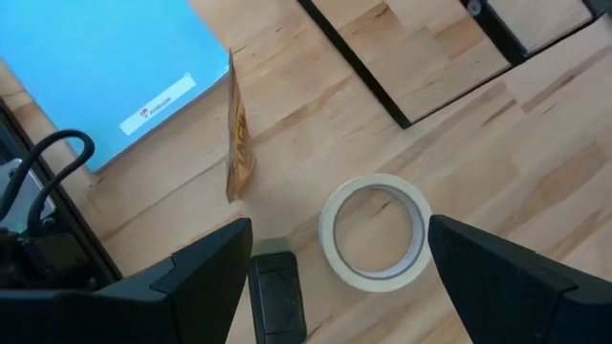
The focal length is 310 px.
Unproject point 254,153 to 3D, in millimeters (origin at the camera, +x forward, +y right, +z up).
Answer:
(279, -48, 19)

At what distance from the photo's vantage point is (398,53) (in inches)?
11.80

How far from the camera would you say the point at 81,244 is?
0.242 meters

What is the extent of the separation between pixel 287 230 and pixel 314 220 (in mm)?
26

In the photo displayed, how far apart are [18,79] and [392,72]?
1.079 feet

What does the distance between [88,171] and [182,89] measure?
106 millimetres

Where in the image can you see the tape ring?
(375, 275)

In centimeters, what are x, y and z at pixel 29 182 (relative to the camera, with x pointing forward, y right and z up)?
(23.9, -21.7, -0.6)

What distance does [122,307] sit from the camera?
0.150ft

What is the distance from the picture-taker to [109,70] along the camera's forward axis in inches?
10.42

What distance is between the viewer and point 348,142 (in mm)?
287

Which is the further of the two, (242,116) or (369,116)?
(369,116)

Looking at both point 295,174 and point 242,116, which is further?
point 295,174

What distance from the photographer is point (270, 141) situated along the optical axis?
0.280m

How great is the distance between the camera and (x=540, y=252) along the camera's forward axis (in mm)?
298

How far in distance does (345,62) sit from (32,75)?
0.272 metres

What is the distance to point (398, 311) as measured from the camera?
0.279 metres

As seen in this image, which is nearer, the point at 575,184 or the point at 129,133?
the point at 129,133
